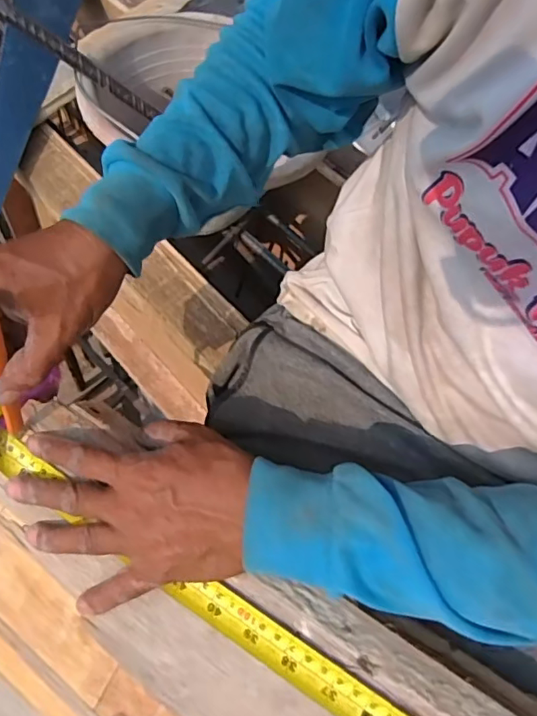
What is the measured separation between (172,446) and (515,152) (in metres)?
0.247

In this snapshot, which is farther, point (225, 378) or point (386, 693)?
point (225, 378)

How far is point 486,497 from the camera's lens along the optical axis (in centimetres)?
32.8

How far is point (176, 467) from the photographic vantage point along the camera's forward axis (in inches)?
13.22

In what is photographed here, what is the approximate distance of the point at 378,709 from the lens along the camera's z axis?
353 mm

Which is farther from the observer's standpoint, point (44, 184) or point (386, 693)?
point (44, 184)

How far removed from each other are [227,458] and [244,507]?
0.029 meters

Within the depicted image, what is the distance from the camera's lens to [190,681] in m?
0.357

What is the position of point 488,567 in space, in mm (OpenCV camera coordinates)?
(100, 95, 303)

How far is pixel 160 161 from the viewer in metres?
0.296

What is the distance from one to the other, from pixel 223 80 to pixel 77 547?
318mm

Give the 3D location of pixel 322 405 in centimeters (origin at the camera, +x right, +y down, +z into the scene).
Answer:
(3.5, 2.9, 44.4)

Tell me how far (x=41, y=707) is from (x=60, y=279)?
0.283 meters

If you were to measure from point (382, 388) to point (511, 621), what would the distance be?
6.61 inches

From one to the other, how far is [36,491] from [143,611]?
103 mm

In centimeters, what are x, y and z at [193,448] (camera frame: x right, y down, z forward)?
(-5.3, 5.1, 34.3)

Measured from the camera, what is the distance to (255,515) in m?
0.329

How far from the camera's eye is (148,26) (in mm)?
523

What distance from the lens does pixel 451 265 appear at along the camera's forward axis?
1.151 feet

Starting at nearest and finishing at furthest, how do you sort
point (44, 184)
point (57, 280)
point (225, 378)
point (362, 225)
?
point (57, 280) → point (362, 225) → point (225, 378) → point (44, 184)

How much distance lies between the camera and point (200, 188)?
319mm

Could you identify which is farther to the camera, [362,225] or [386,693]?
[362,225]

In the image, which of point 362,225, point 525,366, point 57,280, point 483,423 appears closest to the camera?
point 57,280
